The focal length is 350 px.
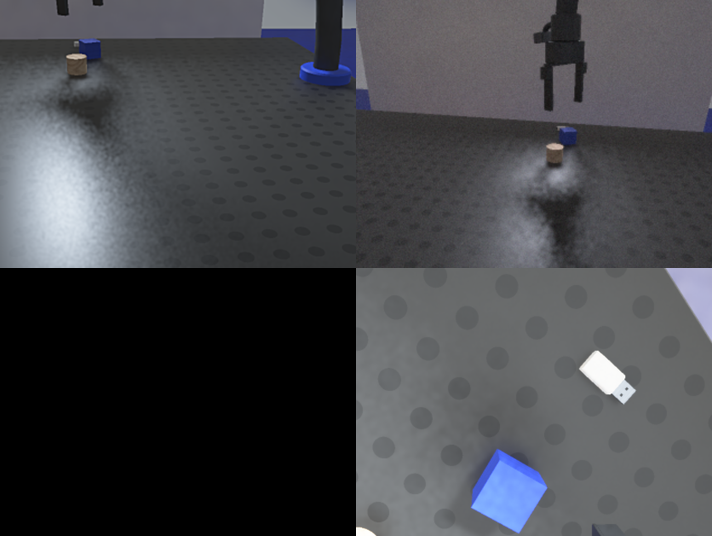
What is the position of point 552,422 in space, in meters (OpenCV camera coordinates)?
(0.012, 0.014, 0.238)

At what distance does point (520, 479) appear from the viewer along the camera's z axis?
20.4 cm

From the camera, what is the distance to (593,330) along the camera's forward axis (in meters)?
0.237

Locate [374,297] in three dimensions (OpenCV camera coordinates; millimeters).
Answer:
(-99, -65, 215)

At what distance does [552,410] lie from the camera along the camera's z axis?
0.778 ft

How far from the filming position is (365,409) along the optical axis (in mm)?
219

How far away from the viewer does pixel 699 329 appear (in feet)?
0.813

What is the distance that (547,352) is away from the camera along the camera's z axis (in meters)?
0.234

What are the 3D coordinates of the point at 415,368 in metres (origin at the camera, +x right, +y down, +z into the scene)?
(-0.076, -0.022, 0.222)

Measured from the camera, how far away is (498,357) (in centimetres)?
22.9

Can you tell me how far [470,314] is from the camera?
225 mm

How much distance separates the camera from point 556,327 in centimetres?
23.3
